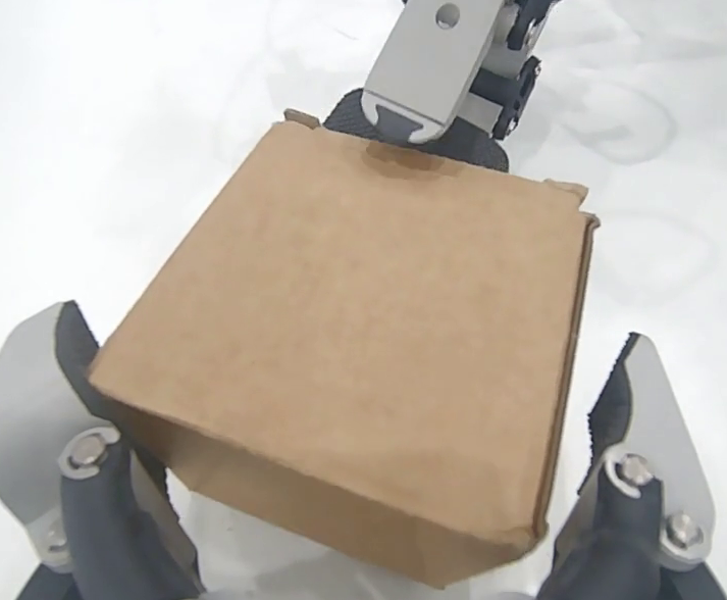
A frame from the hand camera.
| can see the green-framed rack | no |
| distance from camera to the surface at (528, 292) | 10.3 centimeters |
